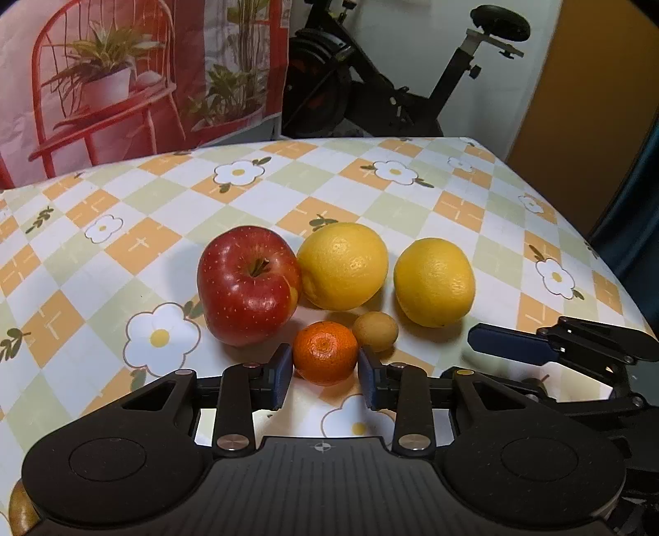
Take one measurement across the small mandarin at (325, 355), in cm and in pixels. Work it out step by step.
Physical span ≈ 3.4 cm
Endpoints: (325, 321), (325, 386)
Span in pixels = 386 - 321 = 65 px
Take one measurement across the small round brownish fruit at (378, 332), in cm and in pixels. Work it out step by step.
Physical span ≈ 2.7 cm
Endpoints: (355, 321), (396, 340)
Span in pixels = √((396 - 355)² + (340 - 321)²) = 45 px
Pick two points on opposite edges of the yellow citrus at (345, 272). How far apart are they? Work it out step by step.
Physical span ≈ 5.4 cm
Endpoints: (336, 222), (352, 309)
Span in pixels = √((352 - 336)² + (309 - 222)²) = 88 px
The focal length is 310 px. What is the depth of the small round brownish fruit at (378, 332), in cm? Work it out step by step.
Depth = focal length × physical span / span in pixels = 310 × 2.7 / 45 = 18.6 cm
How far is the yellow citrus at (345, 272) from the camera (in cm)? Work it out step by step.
Depth = focal length × physical span / span in pixels = 310 × 5.4 / 88 = 19.0 cm
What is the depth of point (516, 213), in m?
0.317
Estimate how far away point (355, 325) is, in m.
0.181
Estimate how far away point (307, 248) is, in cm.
18.0
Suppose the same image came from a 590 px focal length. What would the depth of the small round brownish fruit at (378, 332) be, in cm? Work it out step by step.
Depth = focal length × physical span / span in pixels = 590 × 2.7 / 45 = 35.4 cm
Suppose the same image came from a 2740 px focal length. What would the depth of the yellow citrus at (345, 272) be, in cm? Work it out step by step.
Depth = focal length × physical span / span in pixels = 2740 × 5.4 / 88 = 168.1 cm
